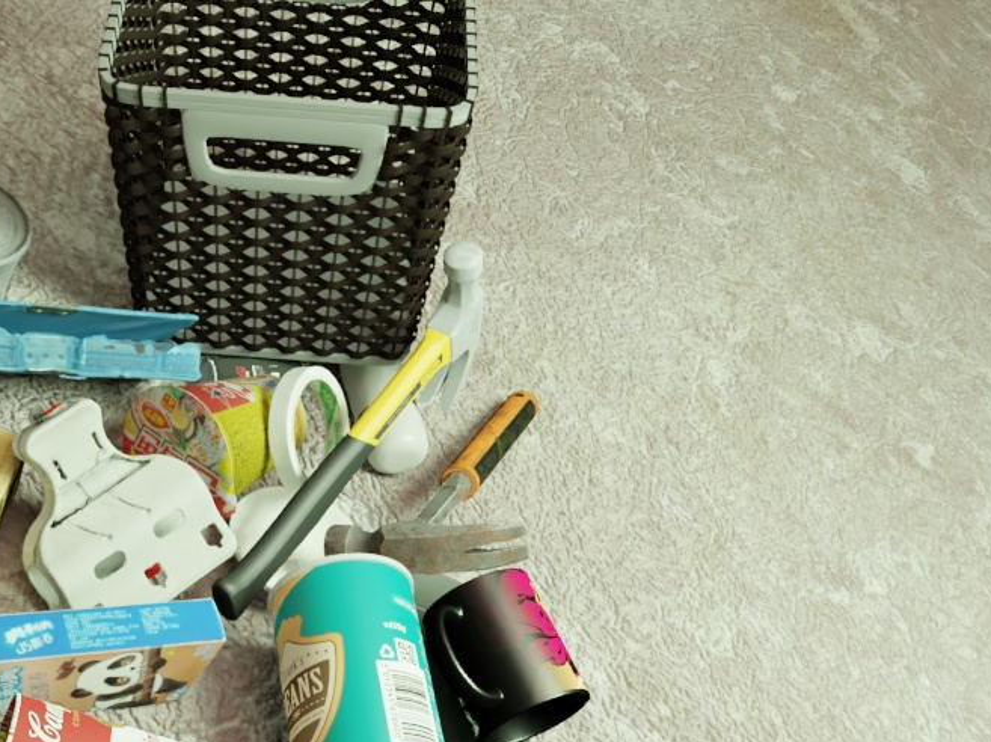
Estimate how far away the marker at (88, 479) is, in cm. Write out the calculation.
Edge pixels: (91, 399), (91, 576)
Actual size across the view ≈ 12.5 cm
Size in pixels = 576 - 399 = 177 px
Focal length ≈ 1380 px
Distance = focal length · actual size / size in pixels = 1380 · 12.5 / 177 = 97.5 cm
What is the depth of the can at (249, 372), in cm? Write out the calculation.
Edge pixels: (201, 359), (298, 366)
Actual size across the view ≈ 7.6 cm
Size in pixels = √((298 - 201)² + (366 - 359)²) = 97 px
Distance = focal length · actual size / size in pixels = 1380 · 7.6 / 97 = 108.1 cm
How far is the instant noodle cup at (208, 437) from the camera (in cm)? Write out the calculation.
Edge pixels: (119, 443), (268, 443)
Actual size across the view ≈ 10.8 cm
Size in pixels = 268 - 119 = 149 px
Distance = focal length · actual size / size in pixels = 1380 · 10.8 / 149 = 100.0 cm
